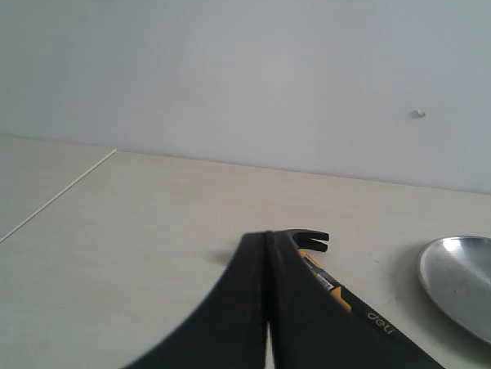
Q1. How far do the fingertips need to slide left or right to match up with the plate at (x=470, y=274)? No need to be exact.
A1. It's 24 cm to the right.

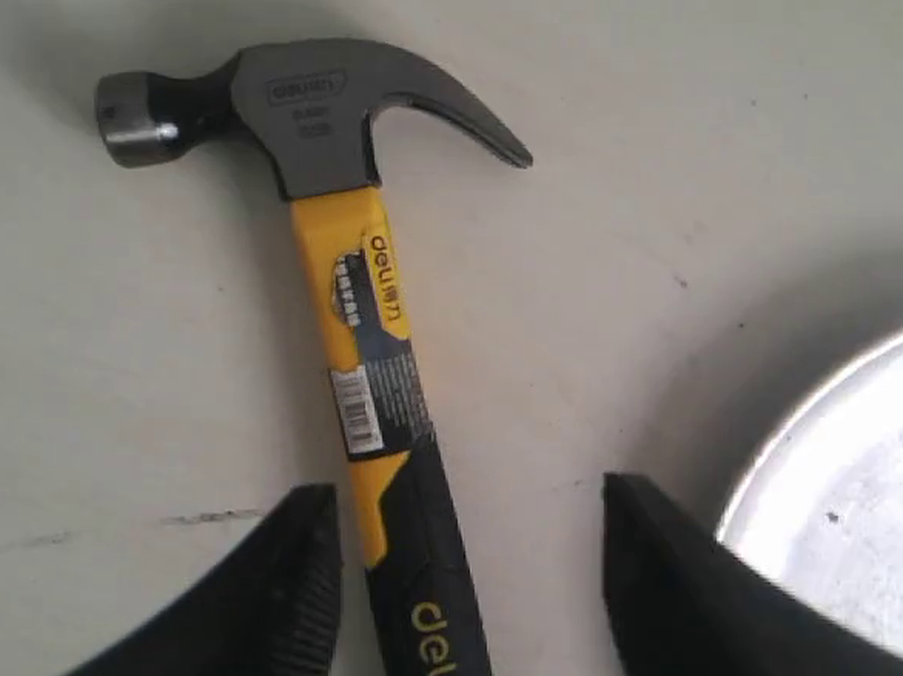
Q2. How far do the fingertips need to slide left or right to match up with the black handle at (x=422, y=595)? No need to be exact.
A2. It's 1 cm to the left.

